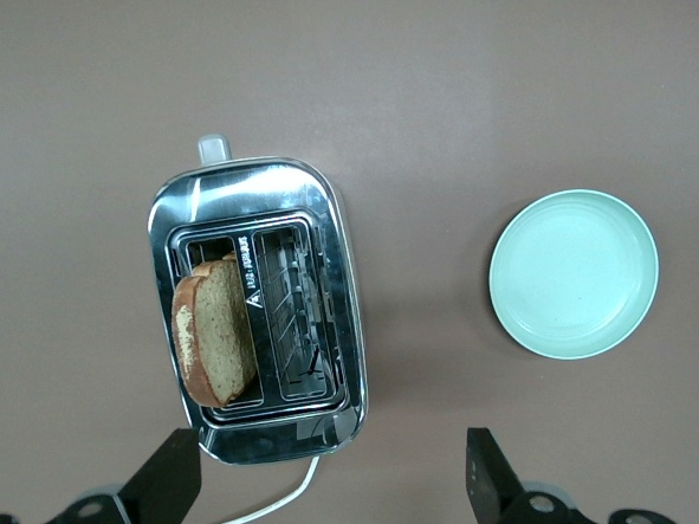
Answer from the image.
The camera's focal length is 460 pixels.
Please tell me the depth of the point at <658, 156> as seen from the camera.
0.520m.

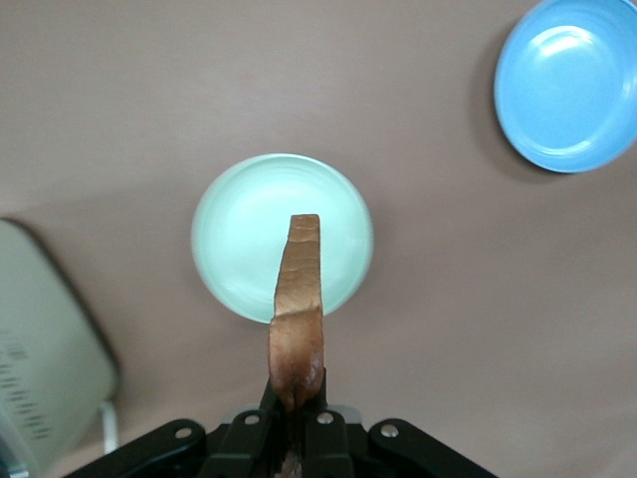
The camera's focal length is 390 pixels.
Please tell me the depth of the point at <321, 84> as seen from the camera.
0.437m.

